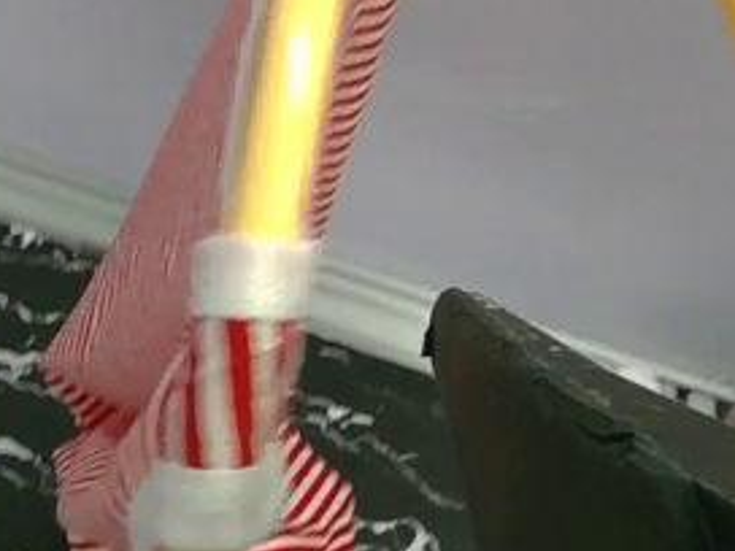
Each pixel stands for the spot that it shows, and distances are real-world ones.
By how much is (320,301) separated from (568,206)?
16.7cm

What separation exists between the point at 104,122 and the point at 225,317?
60.1 centimetres

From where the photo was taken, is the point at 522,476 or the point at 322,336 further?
the point at 322,336

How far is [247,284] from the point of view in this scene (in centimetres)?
16.0

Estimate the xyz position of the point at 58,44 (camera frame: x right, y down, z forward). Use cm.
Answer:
(-20.8, -15.6, 68.1)

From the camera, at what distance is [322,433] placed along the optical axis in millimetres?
638

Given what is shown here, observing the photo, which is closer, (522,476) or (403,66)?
(522,476)

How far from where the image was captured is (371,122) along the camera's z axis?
2.203 feet

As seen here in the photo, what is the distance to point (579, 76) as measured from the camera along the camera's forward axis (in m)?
0.610

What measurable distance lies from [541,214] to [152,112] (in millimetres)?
266

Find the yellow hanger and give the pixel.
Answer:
[290, 6]

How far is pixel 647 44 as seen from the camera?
58.5 centimetres

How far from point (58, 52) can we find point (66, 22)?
3.0 cm

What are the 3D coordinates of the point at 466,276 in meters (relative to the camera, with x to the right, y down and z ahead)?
(0.066, 0.000, 0.757)

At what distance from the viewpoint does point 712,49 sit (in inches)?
22.83

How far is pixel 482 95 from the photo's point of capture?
2.085ft

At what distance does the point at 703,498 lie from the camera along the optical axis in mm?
85

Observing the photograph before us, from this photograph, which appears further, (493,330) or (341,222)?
(341,222)
